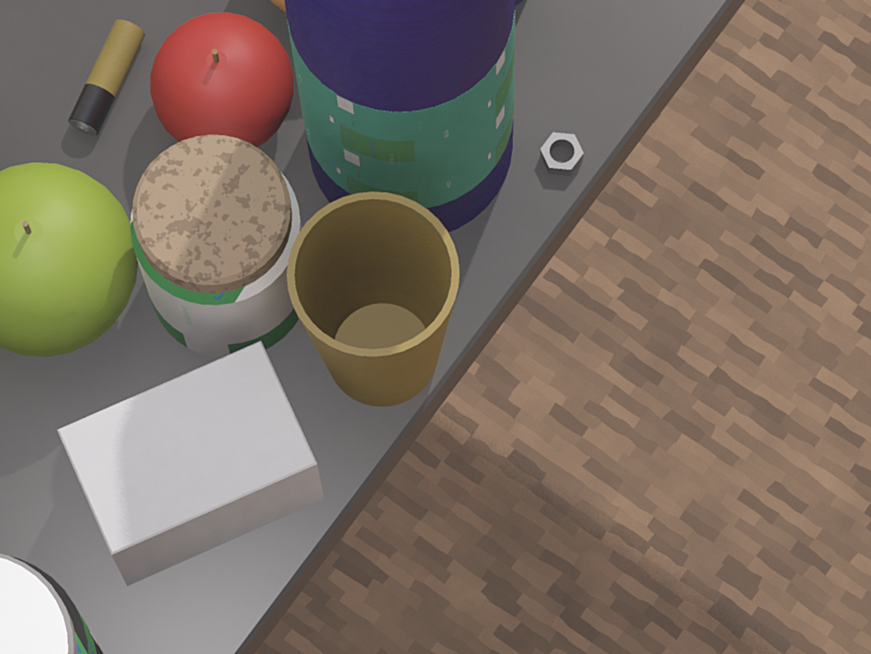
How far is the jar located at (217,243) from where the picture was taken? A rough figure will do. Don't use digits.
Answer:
Four feet
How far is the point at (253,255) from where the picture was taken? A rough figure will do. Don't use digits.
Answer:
Four feet
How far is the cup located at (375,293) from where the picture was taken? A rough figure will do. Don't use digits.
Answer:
Five feet
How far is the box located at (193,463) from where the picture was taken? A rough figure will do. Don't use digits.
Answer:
Four feet
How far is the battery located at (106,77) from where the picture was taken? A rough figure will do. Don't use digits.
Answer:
Five feet
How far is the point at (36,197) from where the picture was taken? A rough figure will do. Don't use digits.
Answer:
Four feet
